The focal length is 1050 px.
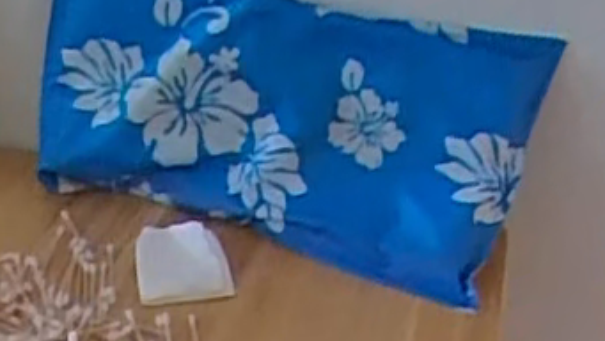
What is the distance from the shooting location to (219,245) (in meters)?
0.71

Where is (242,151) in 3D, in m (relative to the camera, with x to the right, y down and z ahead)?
(-0.042, -0.013, 0.734)

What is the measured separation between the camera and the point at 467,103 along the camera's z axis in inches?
27.82

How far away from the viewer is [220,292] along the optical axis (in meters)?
0.70

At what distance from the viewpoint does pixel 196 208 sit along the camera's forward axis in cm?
74.1

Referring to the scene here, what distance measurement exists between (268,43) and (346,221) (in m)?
0.13

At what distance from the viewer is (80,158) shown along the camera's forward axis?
748 millimetres

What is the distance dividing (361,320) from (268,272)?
70 mm

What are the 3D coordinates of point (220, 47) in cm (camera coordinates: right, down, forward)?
(-5.4, -8.2, 69.9)

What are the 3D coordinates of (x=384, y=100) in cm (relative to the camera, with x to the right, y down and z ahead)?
(5.5, -4.8, 71.3)

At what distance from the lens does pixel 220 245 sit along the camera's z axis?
0.71 metres

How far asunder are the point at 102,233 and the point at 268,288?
0.14 meters

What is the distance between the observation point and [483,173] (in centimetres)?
71.5

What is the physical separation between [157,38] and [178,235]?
0.13 meters

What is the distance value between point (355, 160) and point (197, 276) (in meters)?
0.13

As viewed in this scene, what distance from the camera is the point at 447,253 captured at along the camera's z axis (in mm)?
714

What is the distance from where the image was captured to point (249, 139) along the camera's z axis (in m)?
0.73

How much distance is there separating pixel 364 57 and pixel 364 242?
0.13 meters
